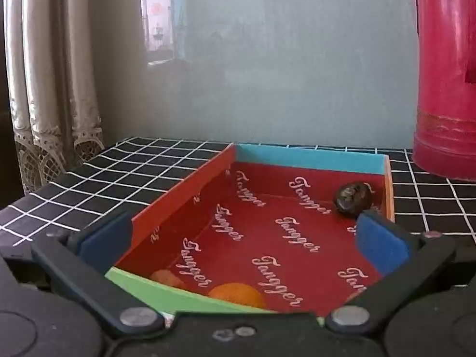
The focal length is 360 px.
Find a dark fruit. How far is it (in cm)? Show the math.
Position in the image: (352, 199)
Endpoints: (335, 209), (372, 190)
Size in the image = sqrt((372 - 335)^2 + (209 - 190)^2) = 42 px
Physical size ≈ 4.0 cm
Distance = focal length * physical size / size in the image = 360 * 4.0 / 42 = 34.3 cm
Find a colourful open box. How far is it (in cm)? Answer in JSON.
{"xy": [389, 187], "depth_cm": 26.8}
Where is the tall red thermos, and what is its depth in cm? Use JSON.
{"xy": [465, 48], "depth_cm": 35.5}
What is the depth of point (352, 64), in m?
0.55
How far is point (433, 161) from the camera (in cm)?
42.6
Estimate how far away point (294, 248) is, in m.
0.29
